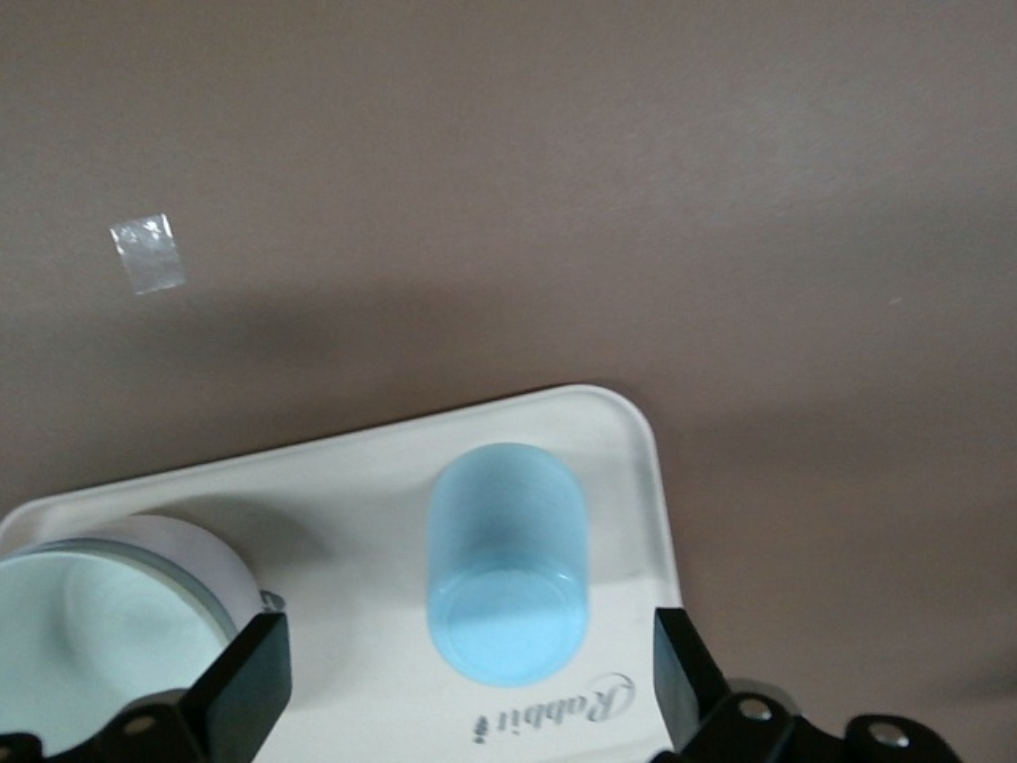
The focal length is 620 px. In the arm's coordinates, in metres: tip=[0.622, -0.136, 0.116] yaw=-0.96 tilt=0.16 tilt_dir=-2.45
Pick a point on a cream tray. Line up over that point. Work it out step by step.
Cream tray: pixel (336, 479)
Going straight down, the gripper lands at: (481, 533)
Error right in the picture ≈ -0.070 m
Error up in the picture ≈ -0.009 m (as if seen from straight overhead; perspective puts the point's pixel above the landing spot)
Picture right, in the arm's axes = (cos(yaw), sin(yaw)) = (cos(-0.96), sin(-0.96)) = (0.574, -0.819)
Picture up, in the arm's axes = (-sin(yaw), cos(yaw)) = (0.819, 0.574)
Move = error right × picture right + error up × picture up = -0.070 × (0.574, -0.819) + (-0.009) × (0.819, 0.574) = (-0.048, 0.052) m
Goal = tip + move = (0.622, -0.136) + (-0.048, 0.052) = (0.574, -0.084) m
Distance to move = √((-0.048)² + 0.052²) = 0.071 m
Lined up before moving (within 0.02 m)? 0.071 ≥ 0.02, so no
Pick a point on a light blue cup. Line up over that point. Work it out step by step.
Light blue cup: pixel (510, 563)
Going straight down, the gripper lands at: (481, 533)
Error right in the picture ≈ 0.010 m
Error up in the picture ≈ -0.003 m
Picture right, in the arm's axes = (cos(yaw), sin(yaw)) = (cos(-0.96), sin(-0.96)) = (0.574, -0.819)
Picture up, in the arm's axes = (-sin(yaw), cos(yaw)) = (0.819, 0.574)
Move = error right × picture right + error up × picture up = 0.010 × (0.574, -0.819) + (-0.003) × (0.819, 0.574) = (0.003, -0.010) m
Goal = tip + move = (0.622, -0.136) + (0.003, -0.010) = (0.625, -0.146) m
Distance to move = √(0.003² + (-0.010)²) = 0.010 m
Lined up before moving (within 0.02 m)? 0.010 < 0.02, so yes
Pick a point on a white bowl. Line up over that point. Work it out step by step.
White bowl: pixel (113, 622)
Going straight down, the gripper lands at: (481, 533)
Error right in the picture ≈ -0.172 m
Error up in the picture ≈ -0.070 m
Picture right, in the arm's axes = (cos(yaw), sin(yaw)) = (cos(-0.96), sin(-0.96)) = (0.574, -0.819)
Picture up, in the arm's axes = (-sin(yaw), cos(yaw)) = (0.819, 0.574)
Move = error right × picture right + error up × picture up = -0.172 × (0.574, -0.819) + (-0.070) × (0.819, 0.574) = (-0.156, 0.101) m
Goal = tip + move = (0.622, -0.136) + (-0.156, 0.101) = (0.466, -0.035) m
Distance to move = √((-0.156)² + 0.101²) = 0.186 m
Lined up before moving (within 0.02 m)? 0.186 ≥ 0.02, so no
